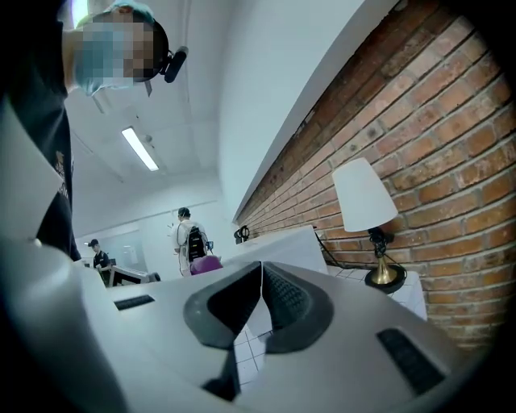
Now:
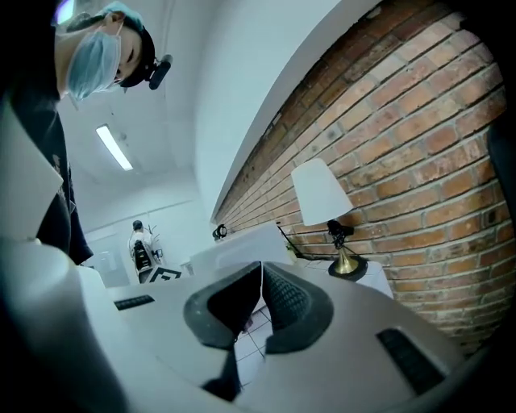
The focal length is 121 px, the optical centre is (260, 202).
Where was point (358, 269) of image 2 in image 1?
[396, 280]
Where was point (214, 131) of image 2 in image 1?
[241, 131]
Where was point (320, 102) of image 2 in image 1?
[358, 99]
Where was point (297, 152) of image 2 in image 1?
[333, 151]
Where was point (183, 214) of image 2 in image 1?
[206, 213]
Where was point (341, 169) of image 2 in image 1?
[383, 171]
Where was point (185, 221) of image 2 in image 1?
[207, 220]
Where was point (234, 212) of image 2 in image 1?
[258, 214]
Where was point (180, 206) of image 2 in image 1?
[203, 206]
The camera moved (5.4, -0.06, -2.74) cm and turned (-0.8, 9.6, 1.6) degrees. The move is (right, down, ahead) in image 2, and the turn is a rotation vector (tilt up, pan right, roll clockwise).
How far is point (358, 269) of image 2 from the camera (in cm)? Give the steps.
Same point in image 1: (396, 280)
Lens distortion: too large to triangulate
Estimated depth ≈ 28.5 cm
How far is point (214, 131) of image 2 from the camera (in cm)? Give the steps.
Same point in image 1: (241, 131)
Lens distortion: too large to triangulate
Estimated depth ≈ 91.9 cm
